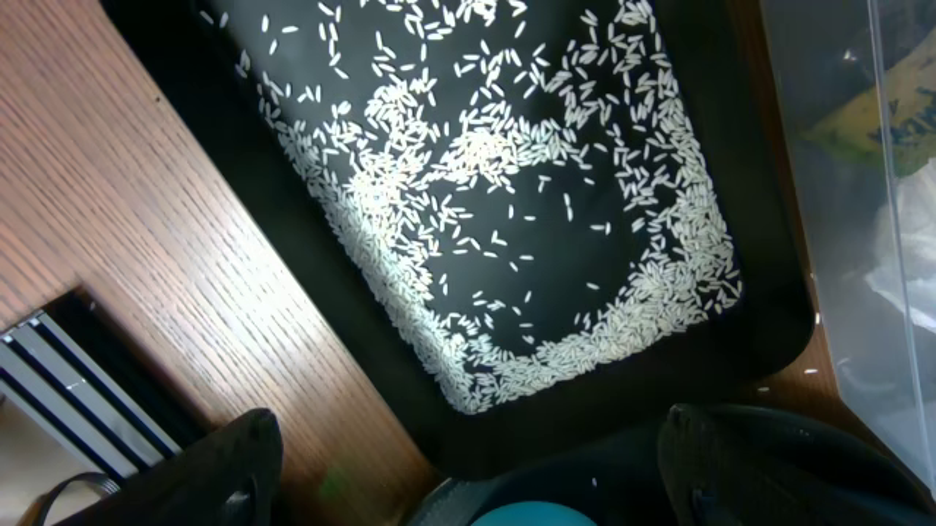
Input: How should I move, left or right, to get my gripper in line with the black tray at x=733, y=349?
Output: Right.
